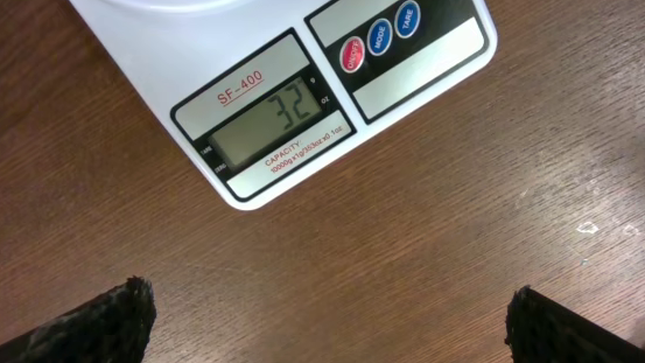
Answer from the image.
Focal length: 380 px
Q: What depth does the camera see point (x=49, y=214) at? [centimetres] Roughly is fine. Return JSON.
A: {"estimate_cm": 21}
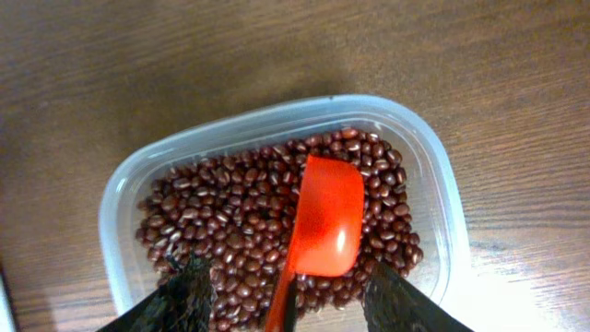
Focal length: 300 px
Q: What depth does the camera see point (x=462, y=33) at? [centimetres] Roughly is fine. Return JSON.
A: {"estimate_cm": 19}
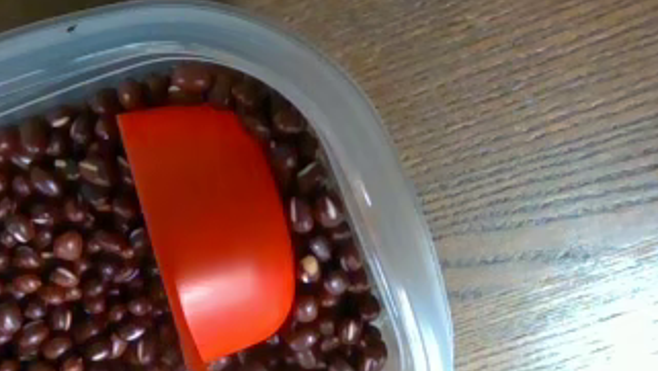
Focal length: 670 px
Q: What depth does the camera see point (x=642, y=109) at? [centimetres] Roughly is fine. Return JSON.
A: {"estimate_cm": 19}
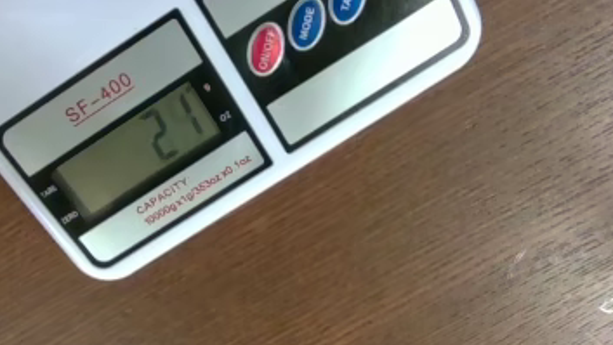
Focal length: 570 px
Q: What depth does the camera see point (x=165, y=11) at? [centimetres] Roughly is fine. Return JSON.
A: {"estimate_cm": 17}
